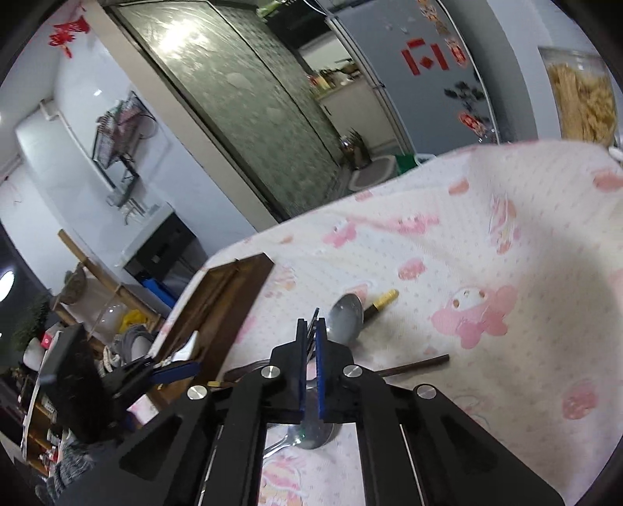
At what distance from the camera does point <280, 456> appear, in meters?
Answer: 0.14 m from the camera.
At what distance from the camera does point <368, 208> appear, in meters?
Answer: 0.32 m from the camera.
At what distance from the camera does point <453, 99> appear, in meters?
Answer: 0.55 m from the camera.
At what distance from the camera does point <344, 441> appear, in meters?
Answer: 0.13 m from the camera.
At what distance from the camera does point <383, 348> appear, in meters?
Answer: 0.17 m from the camera.
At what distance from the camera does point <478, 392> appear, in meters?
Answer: 0.10 m from the camera.
